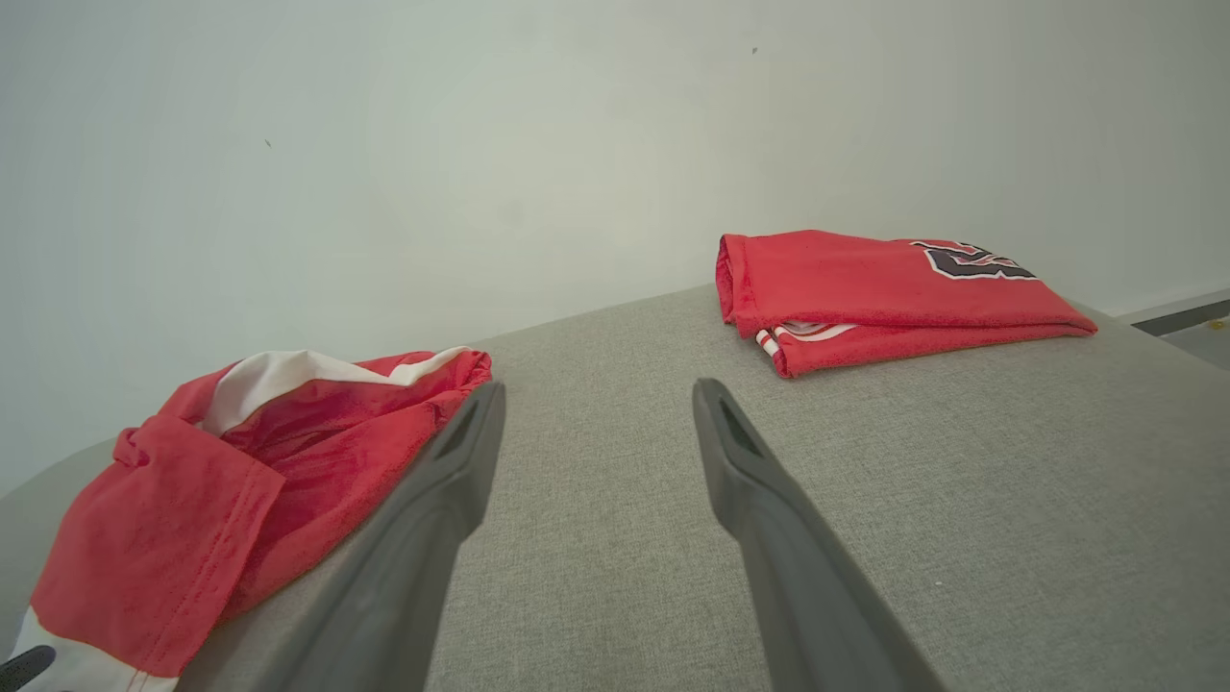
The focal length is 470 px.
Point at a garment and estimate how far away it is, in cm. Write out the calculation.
Pixel: (305, 472)
Edge pixels: (159, 412), (299, 574)
Size in the image = √((299 - 159)² + (574 - 412)²) = 214 px
True size ≈ 11.2 cm
Depth = focal length × true size / size in the image = 470 × 11.2 / 214 = 24.6 cm
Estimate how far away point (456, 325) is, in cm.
65.8
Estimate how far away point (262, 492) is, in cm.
23.5
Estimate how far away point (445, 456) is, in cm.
8.4
